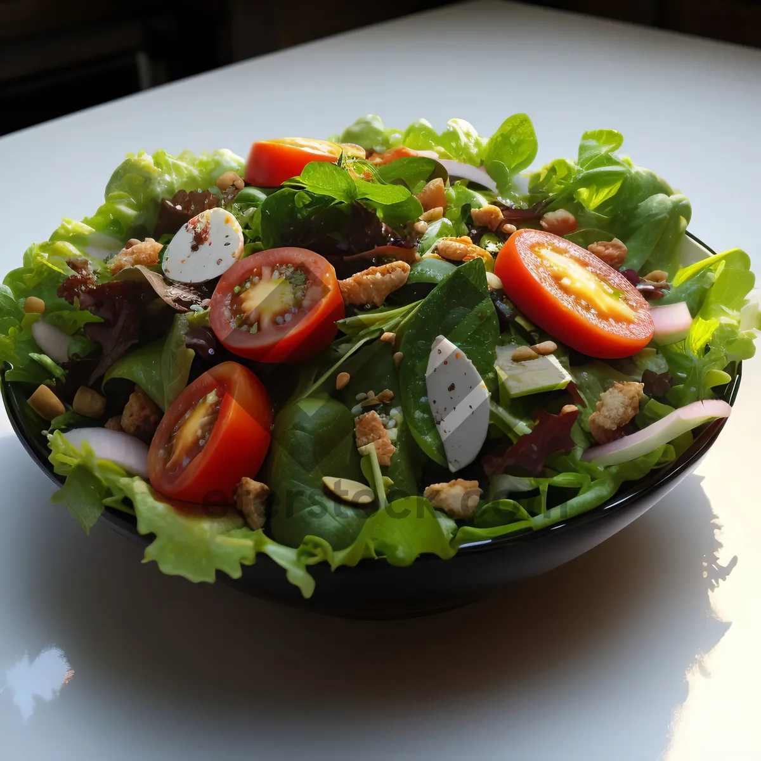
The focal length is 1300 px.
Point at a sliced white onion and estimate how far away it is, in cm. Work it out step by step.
Location: (657, 432)
Edges: (586, 461), (726, 403)
Size in pixels = √((726 - 586)² + (461 - 403)²) = 152 px
Physical size ≈ 3.5 cm
Distance from the camera = focal length · physical size / size in pixels = 1300 · 3.5 / 152 = 29.9 cm
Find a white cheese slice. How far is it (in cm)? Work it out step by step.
Location: (457, 403)
Edges: (442, 335), (468, 463)
Size in pixels = √((468 - 442)² + (463 - 335)²) = 131 px
Physical size ≈ 3.1 cm
Distance from the camera = focal length · physical size / size in pixels = 1300 · 3.1 / 131 = 30.8 cm
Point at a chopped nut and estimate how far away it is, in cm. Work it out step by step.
Location: (373, 284)
Edges: (342, 296), (408, 270)
Size in pixels = √((408 - 342)² + (296 - 270)²) = 71 px
Physical size ≈ 1.8 cm
Distance from the camera = focal length · physical size / size in pixels = 1300 · 1.8 / 71 = 33.0 cm
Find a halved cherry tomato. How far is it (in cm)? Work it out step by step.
Location: (573, 295)
Edges: (503, 247), (646, 342)
Size in pixels = √((646 - 503)² + (342 - 247)²) = 172 px
Physical size ≈ 4.4 cm
Distance from the camera = focal length · physical size / size in pixels = 1300 · 4.4 / 172 = 33.3 cm
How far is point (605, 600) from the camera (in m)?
0.319
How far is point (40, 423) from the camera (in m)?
0.327
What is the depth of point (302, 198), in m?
0.333
